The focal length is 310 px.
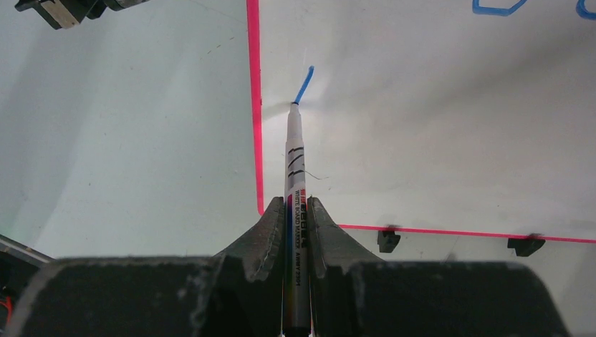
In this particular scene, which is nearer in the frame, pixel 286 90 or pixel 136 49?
pixel 286 90

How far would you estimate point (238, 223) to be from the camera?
0.329m

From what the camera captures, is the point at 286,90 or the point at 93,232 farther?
the point at 93,232

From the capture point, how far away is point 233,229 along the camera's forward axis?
32.9cm

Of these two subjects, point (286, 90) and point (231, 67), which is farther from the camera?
point (231, 67)

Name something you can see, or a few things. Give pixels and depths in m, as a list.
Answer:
- short blue stroke [303,84]: 0.175 m
- clip feet [387,240]: 0.306 m
- marker [296,160]: 0.153 m

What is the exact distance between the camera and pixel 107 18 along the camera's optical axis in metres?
0.305

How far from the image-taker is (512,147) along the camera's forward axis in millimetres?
213

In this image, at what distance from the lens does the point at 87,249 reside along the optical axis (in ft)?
1.060

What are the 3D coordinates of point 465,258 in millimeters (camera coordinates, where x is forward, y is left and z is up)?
(344, -188, -101)

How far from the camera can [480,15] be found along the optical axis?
0.141 m

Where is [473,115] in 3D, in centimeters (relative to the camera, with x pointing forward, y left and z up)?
(19.1, -10.9, 3.3)

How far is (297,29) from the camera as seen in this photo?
5.88 inches

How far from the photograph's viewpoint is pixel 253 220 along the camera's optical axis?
0.330m

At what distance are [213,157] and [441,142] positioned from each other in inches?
8.55

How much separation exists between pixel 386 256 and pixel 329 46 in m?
0.256

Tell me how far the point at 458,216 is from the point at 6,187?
45.4 cm

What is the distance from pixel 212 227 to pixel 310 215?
0.235m
